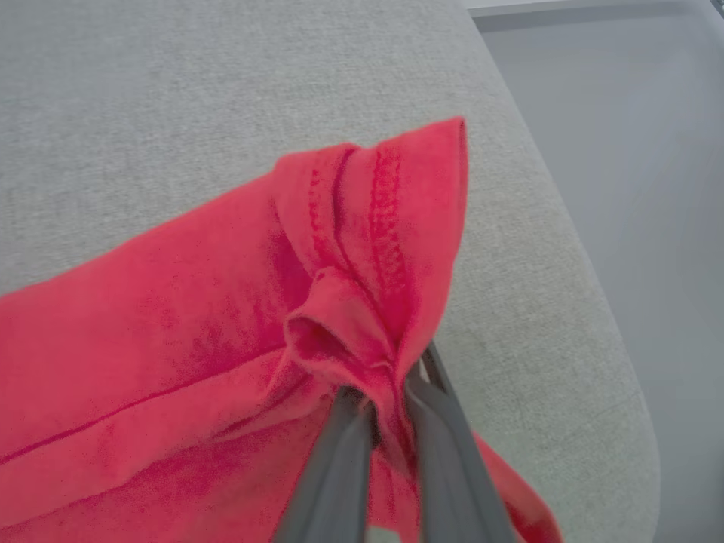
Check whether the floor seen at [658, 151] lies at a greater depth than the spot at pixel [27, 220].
yes
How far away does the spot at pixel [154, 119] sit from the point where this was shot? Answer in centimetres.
23.2 centimetres
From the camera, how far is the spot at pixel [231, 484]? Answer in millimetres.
154 millimetres
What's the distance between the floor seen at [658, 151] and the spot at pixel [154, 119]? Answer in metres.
0.811 metres
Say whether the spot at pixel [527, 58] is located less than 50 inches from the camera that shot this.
yes
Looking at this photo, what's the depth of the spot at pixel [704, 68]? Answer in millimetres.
708 millimetres
